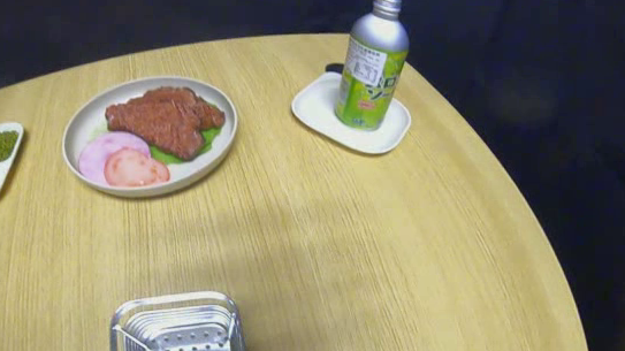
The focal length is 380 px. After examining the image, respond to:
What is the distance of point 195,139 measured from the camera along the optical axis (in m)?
0.392

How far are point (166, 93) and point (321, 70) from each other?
0.244 meters

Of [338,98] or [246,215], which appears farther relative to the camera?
[338,98]

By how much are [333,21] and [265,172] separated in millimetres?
455

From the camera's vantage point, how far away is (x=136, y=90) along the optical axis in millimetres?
454

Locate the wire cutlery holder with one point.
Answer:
(177, 346)

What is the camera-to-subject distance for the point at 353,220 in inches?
15.11

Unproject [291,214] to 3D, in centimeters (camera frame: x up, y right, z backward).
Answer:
(-4.4, -2.0, -37.5)

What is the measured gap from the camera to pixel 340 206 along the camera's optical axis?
1.287 feet

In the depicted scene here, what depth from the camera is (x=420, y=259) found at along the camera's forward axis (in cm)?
36.7

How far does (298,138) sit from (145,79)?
0.719ft

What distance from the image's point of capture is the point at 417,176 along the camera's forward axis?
44.3 centimetres

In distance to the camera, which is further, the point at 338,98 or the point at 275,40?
the point at 275,40

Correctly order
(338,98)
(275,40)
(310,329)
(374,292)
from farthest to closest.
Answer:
(275,40), (338,98), (374,292), (310,329)

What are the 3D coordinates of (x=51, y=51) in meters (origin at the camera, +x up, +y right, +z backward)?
(0.295, -0.438, -0.542)

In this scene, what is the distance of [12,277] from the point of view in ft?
0.889

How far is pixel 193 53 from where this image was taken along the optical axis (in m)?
0.578

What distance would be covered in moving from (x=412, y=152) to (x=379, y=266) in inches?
7.45
